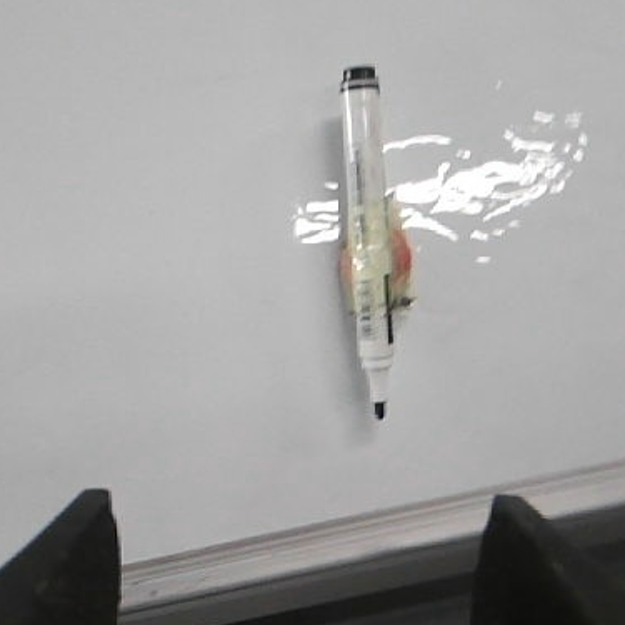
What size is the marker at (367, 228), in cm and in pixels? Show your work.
Physical size ~ 13.9 cm
Edges: (354, 66), (383, 419)
Apparent size = sqrt((383 - 354)**2 + (419 - 66)**2) = 354 px
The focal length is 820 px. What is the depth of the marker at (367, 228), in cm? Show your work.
Distance = focal length * physical size / apparent size = 820 * 13.9 / 354 = 32.2 cm
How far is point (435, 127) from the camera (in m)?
0.343
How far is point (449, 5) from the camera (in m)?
0.339
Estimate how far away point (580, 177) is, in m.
0.348
